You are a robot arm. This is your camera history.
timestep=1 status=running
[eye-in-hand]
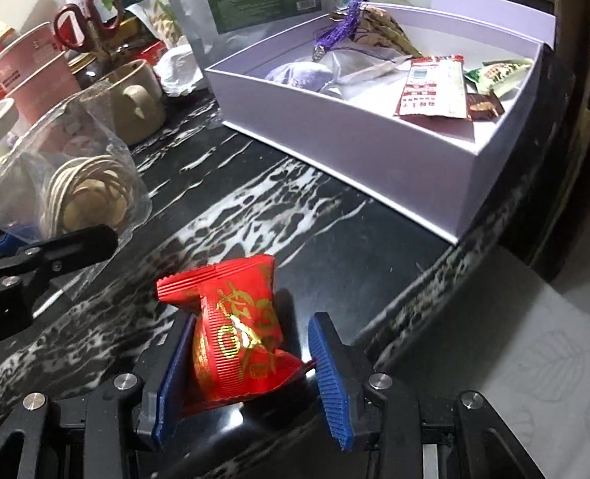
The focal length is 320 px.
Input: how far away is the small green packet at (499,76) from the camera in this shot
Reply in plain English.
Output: The small green packet at (499,76) is at a depth of 21cm.
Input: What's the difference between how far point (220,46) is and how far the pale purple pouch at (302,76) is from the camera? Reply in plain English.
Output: Relative to the camera, point (220,46) is deeper than the pale purple pouch at (302,76) by 6cm.
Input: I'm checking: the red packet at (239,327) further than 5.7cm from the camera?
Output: Yes
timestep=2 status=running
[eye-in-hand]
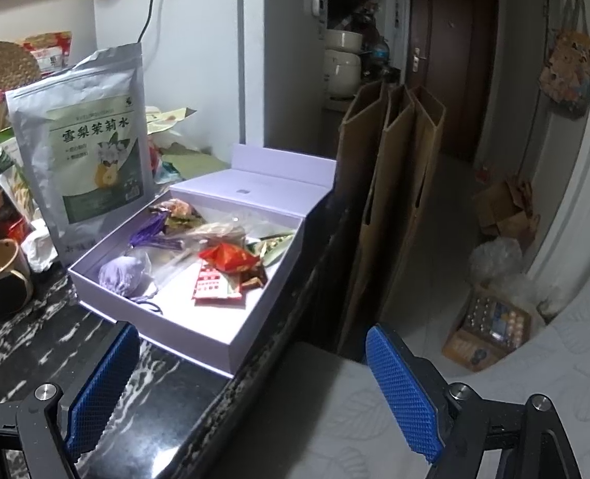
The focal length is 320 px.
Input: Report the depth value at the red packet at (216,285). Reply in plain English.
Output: The red packet at (216,285) appears at a camera distance of 36cm.
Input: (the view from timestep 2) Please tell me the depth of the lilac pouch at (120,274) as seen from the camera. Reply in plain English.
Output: The distance from the camera to the lilac pouch at (120,274) is 33cm.
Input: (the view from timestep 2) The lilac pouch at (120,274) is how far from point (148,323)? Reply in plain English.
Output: The real-world distance between point (148,323) and the lilac pouch at (120,274) is approximately 8cm.
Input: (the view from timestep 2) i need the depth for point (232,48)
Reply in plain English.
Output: The range from the camera to point (232,48) is 53cm.
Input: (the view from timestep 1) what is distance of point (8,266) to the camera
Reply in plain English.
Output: From where the picture was taken, point (8,266) is about 9cm away.
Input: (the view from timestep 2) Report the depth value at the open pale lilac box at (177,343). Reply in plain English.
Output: The camera's distance to the open pale lilac box at (177,343) comes out to 29cm.
